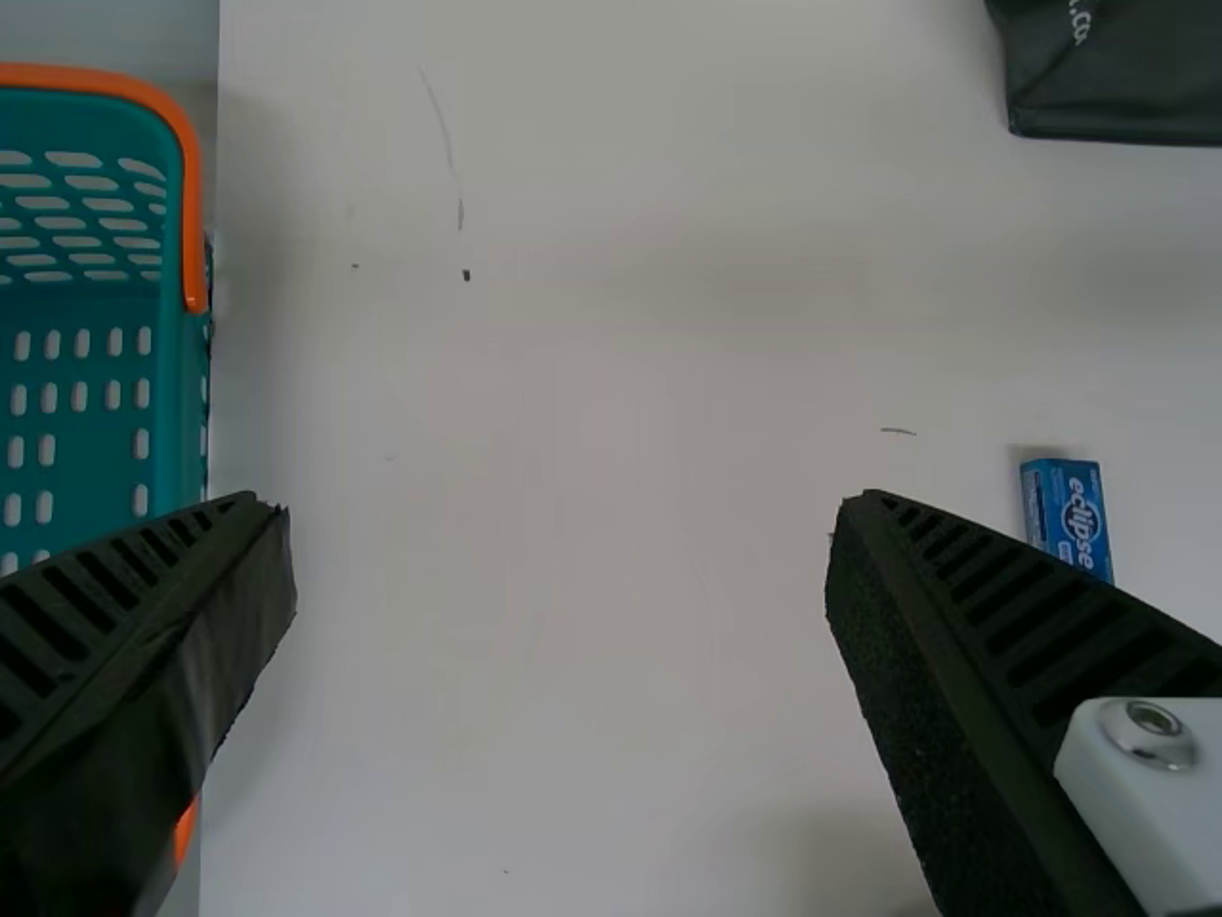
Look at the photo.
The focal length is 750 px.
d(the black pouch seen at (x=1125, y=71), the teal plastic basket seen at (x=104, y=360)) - 27 in.
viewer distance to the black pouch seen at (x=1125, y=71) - 18 in.
